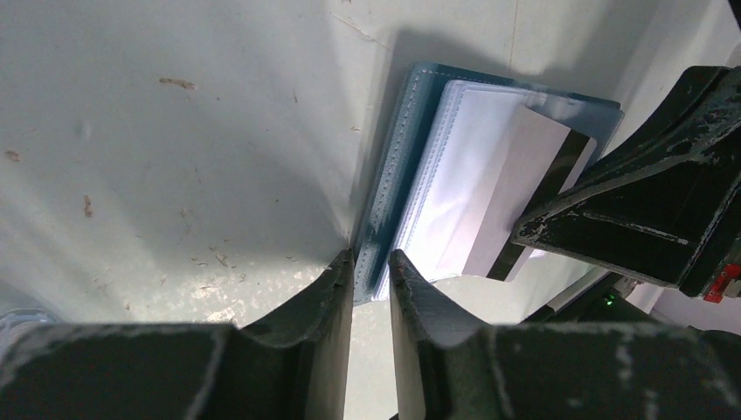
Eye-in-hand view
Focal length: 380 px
<question>Without touching the camera, which way should the card at (534, 175) be moved sideways so that it's centred horizontally in the frame?
a. left
b. right</question>
<answer>a</answer>
<question>Which horizontal direction in the frame should the gripper slide to get away from the holder at (397, 175)?
a. left
b. right</question>
<answer>a</answer>
